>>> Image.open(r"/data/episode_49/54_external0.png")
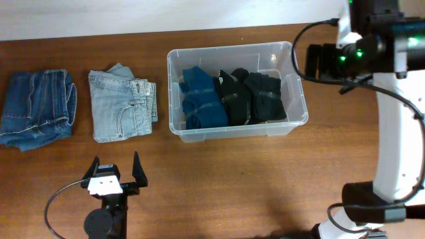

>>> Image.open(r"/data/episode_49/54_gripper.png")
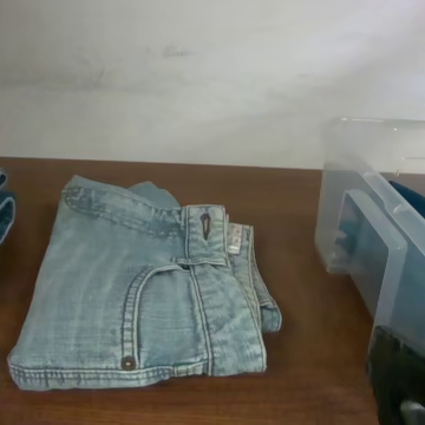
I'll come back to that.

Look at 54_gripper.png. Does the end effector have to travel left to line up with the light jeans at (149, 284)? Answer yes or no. yes
